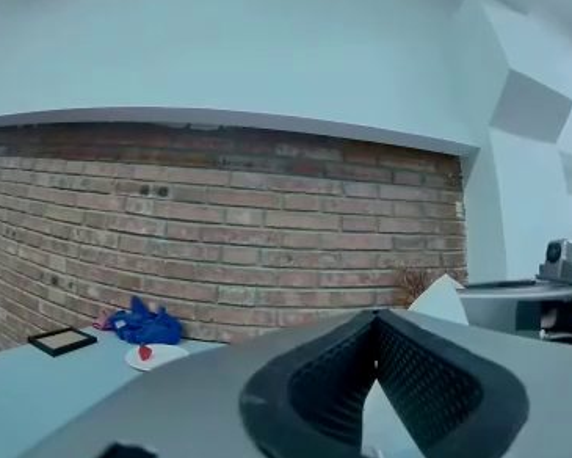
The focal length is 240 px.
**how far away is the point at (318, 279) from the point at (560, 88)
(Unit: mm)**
~1143 mm

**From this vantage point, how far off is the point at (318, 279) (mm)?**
~734 mm

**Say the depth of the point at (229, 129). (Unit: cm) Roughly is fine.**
~81 cm

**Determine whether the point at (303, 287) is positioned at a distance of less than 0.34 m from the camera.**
nope

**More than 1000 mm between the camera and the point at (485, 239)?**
nope

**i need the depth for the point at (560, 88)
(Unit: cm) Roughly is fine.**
~38 cm

